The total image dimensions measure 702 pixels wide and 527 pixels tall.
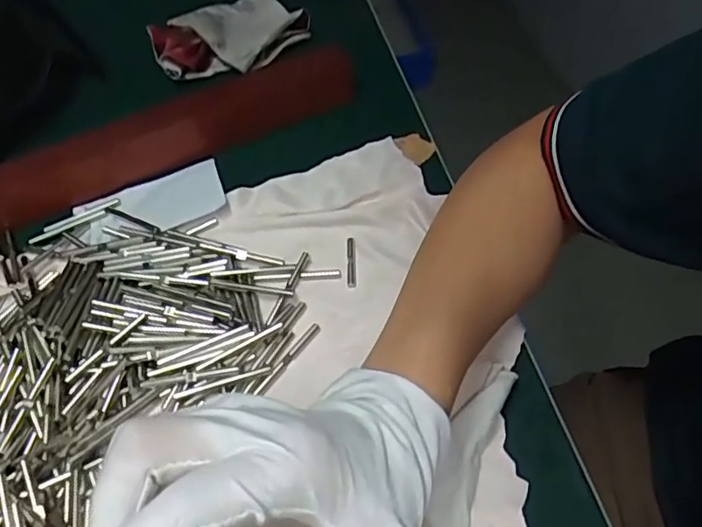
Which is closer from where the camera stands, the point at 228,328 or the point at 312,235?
the point at 228,328

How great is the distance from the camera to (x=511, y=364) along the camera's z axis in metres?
0.317

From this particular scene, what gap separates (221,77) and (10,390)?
10.73 inches

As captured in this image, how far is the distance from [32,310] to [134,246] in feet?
0.224

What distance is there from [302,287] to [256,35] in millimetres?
236

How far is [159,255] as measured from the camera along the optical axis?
36.7 centimetres

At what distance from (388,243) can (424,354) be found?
0.118 meters

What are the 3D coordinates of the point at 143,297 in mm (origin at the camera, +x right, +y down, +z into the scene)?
(-122, 20, 348)

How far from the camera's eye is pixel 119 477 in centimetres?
17.5

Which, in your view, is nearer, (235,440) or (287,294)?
(235,440)

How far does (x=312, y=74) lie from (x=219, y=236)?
0.499 feet

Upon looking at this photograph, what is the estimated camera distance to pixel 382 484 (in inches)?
8.06

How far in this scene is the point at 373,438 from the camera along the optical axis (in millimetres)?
216

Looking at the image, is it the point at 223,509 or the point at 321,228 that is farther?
the point at 321,228

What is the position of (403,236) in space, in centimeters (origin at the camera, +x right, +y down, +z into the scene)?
(3.3, -1.7, 36.7)

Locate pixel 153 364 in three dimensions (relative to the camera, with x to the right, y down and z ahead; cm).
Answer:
(-11.0, 5.6, 32.8)

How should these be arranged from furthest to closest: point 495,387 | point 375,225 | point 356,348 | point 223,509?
point 375,225 → point 356,348 → point 495,387 → point 223,509

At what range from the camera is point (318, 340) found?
338 mm

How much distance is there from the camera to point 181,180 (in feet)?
1.339

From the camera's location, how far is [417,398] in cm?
24.3

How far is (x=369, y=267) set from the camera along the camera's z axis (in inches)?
14.19

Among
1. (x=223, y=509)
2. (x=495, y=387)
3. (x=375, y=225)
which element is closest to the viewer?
(x=223, y=509)

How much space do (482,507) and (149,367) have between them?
0.191 metres
